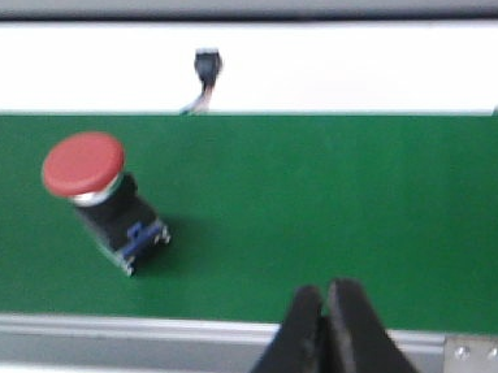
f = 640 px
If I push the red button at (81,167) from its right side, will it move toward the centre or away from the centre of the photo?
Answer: Away from the centre
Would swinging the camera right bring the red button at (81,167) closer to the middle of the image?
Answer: No
